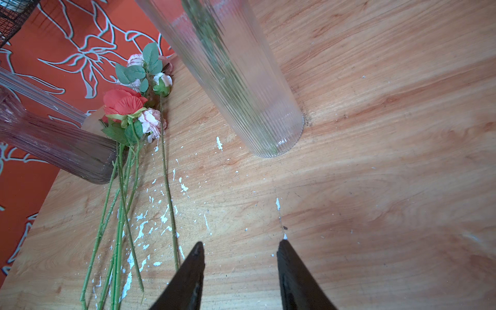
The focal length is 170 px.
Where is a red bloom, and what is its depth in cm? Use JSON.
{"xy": [123, 101], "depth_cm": 35.5}
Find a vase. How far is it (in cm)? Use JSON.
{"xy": [212, 32], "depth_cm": 12.8}
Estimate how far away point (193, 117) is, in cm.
36.5
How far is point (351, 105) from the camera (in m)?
0.210
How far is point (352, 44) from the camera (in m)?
0.247
